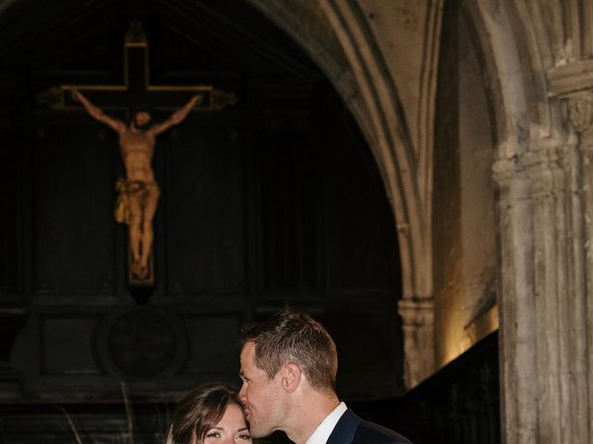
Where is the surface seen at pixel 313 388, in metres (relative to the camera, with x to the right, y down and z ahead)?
(0.04, 0.38, 3.05)

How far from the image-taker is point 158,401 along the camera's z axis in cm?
1227

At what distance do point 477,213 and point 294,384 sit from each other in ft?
26.0

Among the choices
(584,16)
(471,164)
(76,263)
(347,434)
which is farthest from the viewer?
(76,263)

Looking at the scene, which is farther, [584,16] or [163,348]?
[163,348]

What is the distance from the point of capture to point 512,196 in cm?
735

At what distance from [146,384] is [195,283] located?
1.10m

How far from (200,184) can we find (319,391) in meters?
10.2

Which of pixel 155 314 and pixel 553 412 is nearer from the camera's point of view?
pixel 553 412

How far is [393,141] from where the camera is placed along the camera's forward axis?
40.5 ft

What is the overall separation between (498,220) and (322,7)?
199 inches

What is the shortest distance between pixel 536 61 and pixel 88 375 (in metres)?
7.04

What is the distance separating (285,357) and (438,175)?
912 centimetres

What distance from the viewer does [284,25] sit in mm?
12820

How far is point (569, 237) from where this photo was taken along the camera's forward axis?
6938mm

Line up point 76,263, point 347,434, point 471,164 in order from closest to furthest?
point 347,434
point 471,164
point 76,263

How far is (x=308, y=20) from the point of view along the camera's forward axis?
12664 mm

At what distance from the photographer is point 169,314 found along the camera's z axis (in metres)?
13.1

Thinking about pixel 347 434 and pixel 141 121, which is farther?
pixel 141 121

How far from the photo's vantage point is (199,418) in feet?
10.3

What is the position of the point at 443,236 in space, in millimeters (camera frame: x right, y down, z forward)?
(1307, 128, 11836)

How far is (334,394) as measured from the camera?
310 centimetres

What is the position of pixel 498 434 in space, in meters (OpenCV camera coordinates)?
(1.36, 1.43, 8.93)
